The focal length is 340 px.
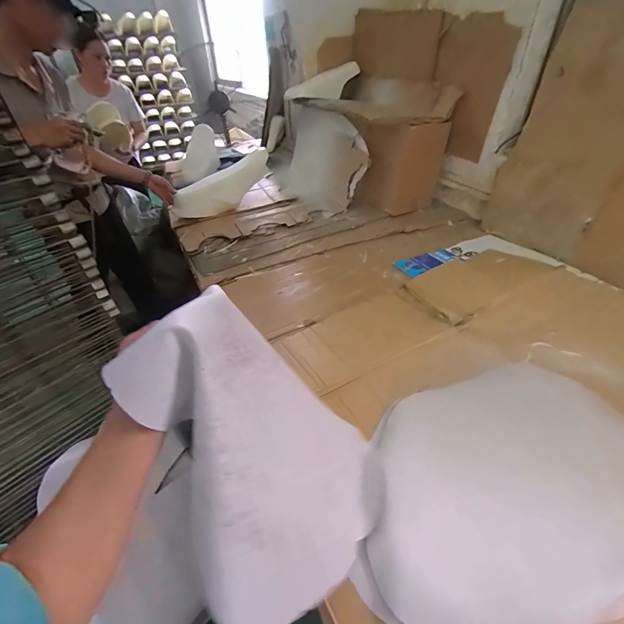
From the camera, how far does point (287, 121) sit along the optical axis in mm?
2080

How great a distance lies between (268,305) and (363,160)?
84.2cm

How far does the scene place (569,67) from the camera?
107.5 cm

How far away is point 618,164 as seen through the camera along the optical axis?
974 mm

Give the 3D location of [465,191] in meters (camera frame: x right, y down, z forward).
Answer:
(0.681, -0.531, 1.498)

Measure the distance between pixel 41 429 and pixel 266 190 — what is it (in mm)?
1310

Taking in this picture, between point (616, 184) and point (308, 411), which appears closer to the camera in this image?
point (308, 411)

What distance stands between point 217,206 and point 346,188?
1.946ft

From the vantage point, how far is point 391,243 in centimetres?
133.9

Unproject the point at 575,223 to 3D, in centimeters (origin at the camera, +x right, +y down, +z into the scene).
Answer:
(85.3, -28.5, 109.6)

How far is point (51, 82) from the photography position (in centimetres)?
114.2

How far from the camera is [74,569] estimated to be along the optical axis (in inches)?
11.64

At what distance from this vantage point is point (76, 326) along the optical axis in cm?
80.7

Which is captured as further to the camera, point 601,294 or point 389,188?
point 389,188

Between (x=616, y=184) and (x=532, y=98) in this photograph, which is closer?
(x=616, y=184)

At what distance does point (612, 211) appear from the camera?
3.317ft

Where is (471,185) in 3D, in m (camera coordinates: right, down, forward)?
(0.691, -0.548, 1.468)

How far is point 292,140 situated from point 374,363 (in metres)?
1.736

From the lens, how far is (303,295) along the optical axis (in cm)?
112.5

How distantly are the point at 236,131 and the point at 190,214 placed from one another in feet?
4.792

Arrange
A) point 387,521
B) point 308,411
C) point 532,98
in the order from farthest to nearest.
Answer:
point 532,98
point 387,521
point 308,411

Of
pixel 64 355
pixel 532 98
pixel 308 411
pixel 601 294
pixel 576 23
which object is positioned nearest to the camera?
pixel 308 411

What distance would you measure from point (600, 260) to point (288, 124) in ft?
5.734
